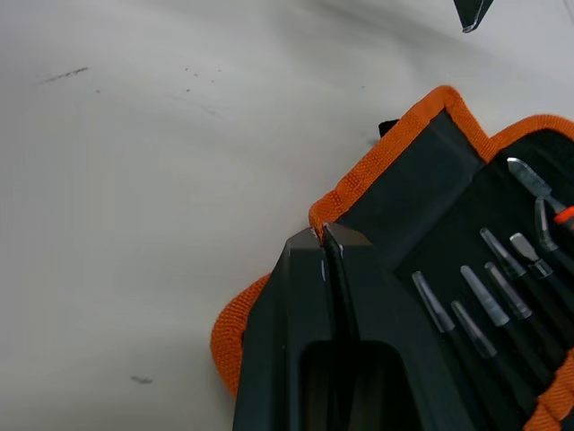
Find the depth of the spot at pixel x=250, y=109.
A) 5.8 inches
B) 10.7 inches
A
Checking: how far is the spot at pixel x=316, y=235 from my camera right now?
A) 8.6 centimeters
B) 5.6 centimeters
A
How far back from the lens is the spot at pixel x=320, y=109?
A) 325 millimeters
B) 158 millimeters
B
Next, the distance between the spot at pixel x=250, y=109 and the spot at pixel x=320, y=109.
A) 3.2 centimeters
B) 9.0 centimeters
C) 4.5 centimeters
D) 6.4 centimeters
A
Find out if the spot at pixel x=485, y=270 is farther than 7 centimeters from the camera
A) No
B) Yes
B
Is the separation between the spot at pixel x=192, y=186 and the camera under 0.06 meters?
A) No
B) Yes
A
